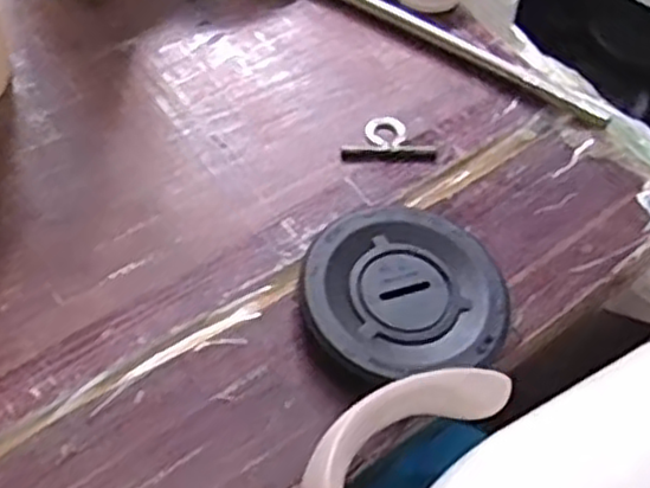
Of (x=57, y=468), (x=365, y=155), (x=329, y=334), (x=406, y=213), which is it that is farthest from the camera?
(x=365, y=155)

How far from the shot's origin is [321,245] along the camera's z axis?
20.41 inches

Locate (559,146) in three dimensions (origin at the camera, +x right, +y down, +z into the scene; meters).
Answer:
(0.179, -0.075, 0.631)

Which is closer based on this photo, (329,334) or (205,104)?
(329,334)

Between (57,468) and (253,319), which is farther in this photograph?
(253,319)

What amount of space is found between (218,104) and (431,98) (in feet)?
0.55

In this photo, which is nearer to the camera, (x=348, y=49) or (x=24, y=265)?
(x=24, y=265)

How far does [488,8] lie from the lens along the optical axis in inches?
28.61

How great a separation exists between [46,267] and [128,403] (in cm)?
10.7

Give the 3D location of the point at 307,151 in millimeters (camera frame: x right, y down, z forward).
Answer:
(-13, -68, 591)

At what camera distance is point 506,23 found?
0.72 meters

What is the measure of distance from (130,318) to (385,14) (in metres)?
0.34

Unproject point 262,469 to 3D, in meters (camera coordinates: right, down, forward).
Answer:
(-0.035, 0.127, 0.455)

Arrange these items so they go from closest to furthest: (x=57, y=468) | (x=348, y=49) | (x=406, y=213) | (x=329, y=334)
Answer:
(x=57, y=468) → (x=329, y=334) → (x=406, y=213) → (x=348, y=49)

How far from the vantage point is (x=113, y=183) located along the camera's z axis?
549 mm

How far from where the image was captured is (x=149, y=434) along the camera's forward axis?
1.510 feet

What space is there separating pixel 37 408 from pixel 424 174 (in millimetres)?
311

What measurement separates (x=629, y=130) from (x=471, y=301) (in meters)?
0.24

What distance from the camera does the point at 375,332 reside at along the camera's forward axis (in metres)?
0.49

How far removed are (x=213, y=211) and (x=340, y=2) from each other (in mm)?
239

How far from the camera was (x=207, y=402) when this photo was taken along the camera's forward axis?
47.6 centimetres

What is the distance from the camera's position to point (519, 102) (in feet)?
2.11

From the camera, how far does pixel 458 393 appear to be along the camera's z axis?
1.322ft
